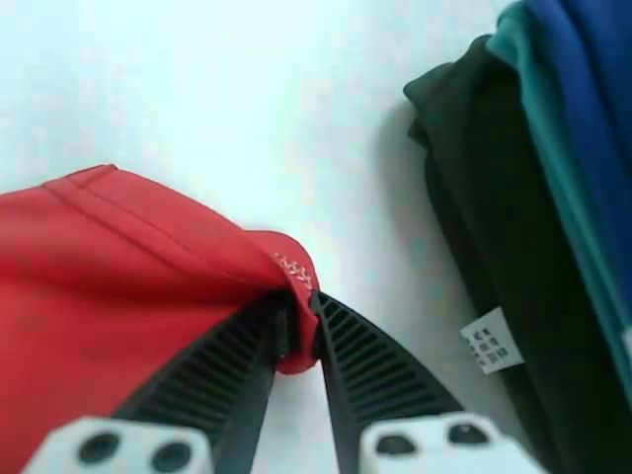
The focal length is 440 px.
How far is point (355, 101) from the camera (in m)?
0.140
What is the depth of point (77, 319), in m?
0.134
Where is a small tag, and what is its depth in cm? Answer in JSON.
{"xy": [491, 341], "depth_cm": 11.5}
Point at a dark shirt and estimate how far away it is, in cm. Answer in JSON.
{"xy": [483, 238], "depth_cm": 10.9}
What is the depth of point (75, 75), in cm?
14.6
